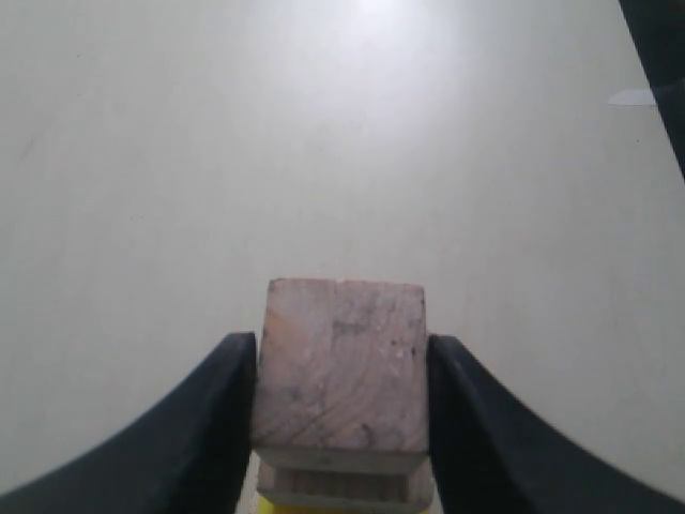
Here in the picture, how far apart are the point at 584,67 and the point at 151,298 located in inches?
17.49

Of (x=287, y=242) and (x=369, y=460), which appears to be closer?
(x=369, y=460)

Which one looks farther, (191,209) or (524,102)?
(524,102)

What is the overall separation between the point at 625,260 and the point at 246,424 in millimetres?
377

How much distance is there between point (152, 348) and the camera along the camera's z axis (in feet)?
1.190

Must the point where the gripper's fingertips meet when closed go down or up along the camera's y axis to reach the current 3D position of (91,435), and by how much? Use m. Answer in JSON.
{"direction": "down", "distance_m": 0.095}

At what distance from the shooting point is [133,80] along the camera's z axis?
502 mm

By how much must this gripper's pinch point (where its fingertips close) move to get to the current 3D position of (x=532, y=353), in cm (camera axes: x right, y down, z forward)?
(12.9, 5.0, 24.1)

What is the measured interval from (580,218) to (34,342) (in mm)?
412

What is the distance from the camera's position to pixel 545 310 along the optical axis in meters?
0.378

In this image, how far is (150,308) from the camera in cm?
37.8

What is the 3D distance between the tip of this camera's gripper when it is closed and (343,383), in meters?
0.021

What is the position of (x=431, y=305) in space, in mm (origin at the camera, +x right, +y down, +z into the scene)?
(66, 52, 380)

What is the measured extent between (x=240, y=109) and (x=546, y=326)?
0.316m

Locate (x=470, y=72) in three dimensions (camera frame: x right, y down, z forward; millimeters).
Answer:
(125, -154, 509)

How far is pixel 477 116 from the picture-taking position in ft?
1.569

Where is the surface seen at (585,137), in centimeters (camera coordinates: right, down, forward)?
(21.4, -8.3, 46.4)

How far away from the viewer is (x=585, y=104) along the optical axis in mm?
486

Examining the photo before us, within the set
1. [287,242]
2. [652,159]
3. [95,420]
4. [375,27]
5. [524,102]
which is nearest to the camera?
[95,420]

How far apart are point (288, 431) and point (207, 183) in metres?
0.381

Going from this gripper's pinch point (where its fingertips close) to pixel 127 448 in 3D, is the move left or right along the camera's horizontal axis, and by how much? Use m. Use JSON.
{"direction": "left", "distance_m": 0.031}

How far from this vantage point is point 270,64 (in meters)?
0.514

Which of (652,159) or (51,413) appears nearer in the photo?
(51,413)

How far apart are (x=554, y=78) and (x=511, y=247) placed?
0.200 metres

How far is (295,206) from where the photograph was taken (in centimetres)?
42.6

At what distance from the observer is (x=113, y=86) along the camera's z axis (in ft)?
1.631

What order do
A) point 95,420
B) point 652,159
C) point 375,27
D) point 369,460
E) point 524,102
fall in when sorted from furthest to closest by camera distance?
point 375,27, point 524,102, point 652,159, point 95,420, point 369,460
